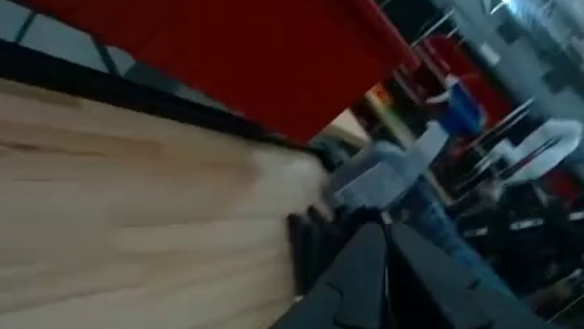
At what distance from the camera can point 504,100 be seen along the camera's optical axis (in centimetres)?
442.1

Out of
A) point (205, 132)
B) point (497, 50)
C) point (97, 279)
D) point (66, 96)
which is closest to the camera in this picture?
point (97, 279)

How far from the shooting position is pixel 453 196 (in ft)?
9.470

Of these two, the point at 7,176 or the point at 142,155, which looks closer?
the point at 7,176

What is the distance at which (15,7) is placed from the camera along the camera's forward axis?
0.373 m

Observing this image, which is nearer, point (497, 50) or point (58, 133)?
point (58, 133)

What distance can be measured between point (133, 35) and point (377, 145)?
40.1cm

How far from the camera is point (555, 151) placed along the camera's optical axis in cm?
249.0

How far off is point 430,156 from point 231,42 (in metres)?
0.374

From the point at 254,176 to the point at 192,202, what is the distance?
0.150 m

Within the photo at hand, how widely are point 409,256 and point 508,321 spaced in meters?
0.026

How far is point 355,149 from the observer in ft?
3.590

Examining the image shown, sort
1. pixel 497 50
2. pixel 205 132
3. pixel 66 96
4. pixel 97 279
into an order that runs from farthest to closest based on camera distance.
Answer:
pixel 497 50 → pixel 205 132 → pixel 66 96 → pixel 97 279

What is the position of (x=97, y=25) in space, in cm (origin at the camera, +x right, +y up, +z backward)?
(-16.2, 11.6, -39.7)

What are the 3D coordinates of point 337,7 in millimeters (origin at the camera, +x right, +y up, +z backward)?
(49, 164, -467)

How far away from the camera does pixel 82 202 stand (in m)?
0.330

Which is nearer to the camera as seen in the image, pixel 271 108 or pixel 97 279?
pixel 97 279

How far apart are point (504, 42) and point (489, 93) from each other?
1.848ft

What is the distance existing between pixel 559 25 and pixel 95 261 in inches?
191.05

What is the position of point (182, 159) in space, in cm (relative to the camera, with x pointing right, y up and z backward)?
(-10.8, 0.5, -46.9)

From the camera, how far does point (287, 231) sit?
0.545m

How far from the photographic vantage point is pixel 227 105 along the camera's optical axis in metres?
0.537

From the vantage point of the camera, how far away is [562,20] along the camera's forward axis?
3.999m
